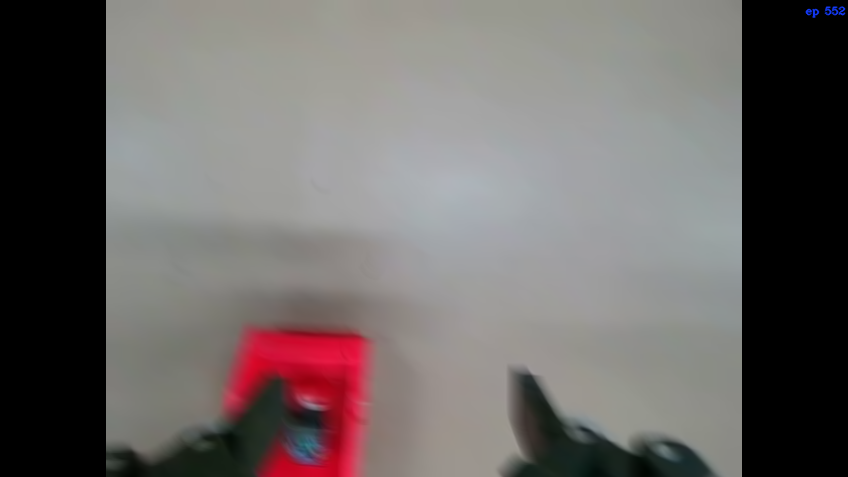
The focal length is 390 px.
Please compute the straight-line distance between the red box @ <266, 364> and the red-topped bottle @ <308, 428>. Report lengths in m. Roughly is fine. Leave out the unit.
0.09
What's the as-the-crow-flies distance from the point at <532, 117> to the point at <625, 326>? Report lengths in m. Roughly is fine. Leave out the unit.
0.26
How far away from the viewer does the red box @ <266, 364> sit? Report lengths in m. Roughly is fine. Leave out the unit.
0.37
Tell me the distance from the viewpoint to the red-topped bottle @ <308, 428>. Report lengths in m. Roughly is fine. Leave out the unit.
0.39
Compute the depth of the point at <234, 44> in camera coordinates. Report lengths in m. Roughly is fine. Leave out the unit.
0.38
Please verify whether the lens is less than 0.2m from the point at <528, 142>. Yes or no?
No
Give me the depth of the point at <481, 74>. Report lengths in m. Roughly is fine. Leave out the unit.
0.41
